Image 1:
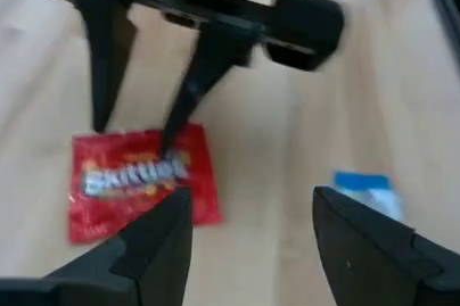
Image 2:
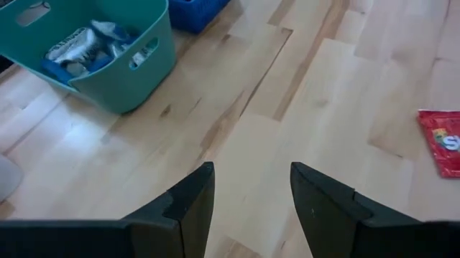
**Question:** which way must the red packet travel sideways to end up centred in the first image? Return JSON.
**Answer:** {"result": "right"}

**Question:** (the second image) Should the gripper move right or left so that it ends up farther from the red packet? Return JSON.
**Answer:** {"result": "left"}

